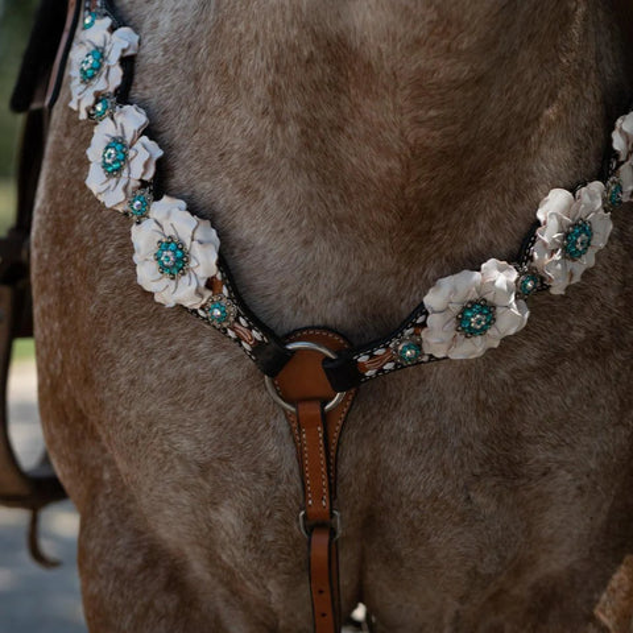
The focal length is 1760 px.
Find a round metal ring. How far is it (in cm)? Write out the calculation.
Location: (313, 350)
Endpoints: (284, 409), (323, 346)
Apparent span = √((323 − 284)² + (409 − 346)²) = 74 px
Physical span ≈ 6.0 cm
Depth = focal length × physical span / apparent span = 1760 × 6.0 / 74 = 142.7 cm
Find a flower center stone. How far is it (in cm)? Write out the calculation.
Location: (172, 257)
Endpoints: (168, 238), (174, 278)
Apparent span = √((174 − 168)² + (278 − 238)²) = 40 px
Physical span ≈ 3.3 cm
Depth = focal length × physical span / apparent span = 1760 × 3.3 / 40 = 145.2 cm
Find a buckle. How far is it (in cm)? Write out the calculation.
Location: (327, 524)
Endpoints: (300, 524), (340, 525)
Apparent span = √((340 − 300)² + (525 − 524)²) = 40 px
Physical span ≈ 3.4 cm
Depth = focal length × physical span / apparent span = 1760 × 3.4 / 40 = 149.6 cm
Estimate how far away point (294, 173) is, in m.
1.407
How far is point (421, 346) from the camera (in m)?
1.394
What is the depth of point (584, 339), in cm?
144.6
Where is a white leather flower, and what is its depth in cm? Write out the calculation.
Location: (570, 234)
Endpoints: (550, 290), (591, 182)
Apparent span = √((591 − 550)² + (290 − 182)²) = 116 px
Physical span ≈ 9.2 cm
Depth = focal length × physical span / apparent span = 1760 × 9.2 / 116 = 139.6 cm
